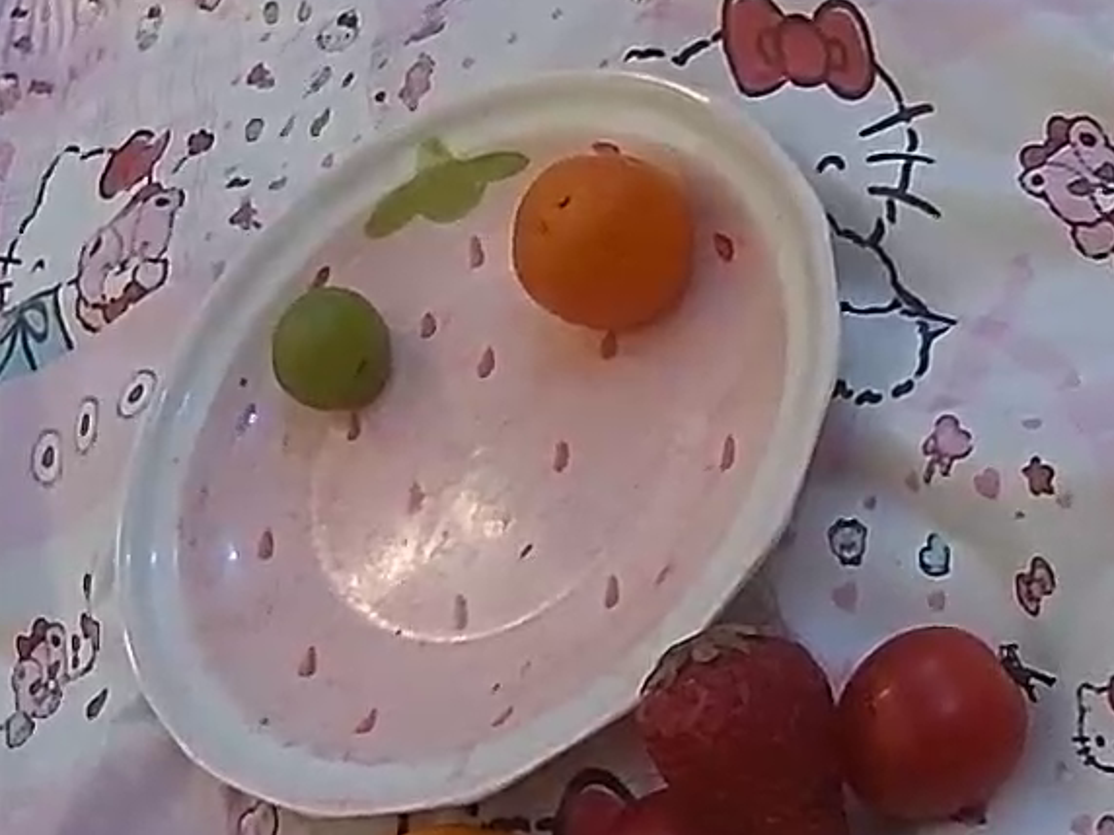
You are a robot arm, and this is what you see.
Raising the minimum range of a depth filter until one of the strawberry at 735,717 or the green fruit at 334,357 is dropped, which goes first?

The strawberry

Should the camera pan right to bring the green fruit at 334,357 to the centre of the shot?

No

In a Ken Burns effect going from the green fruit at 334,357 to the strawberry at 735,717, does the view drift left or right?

Right

